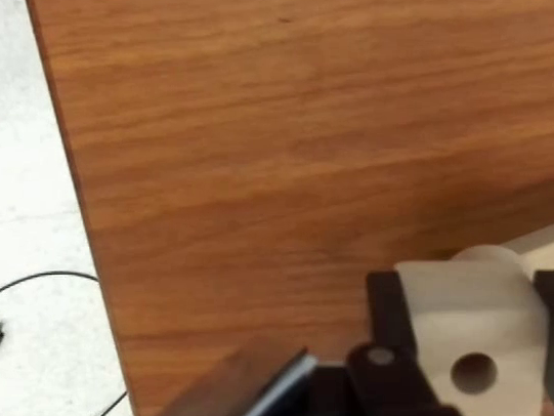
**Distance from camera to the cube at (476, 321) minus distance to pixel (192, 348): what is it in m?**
-0.091

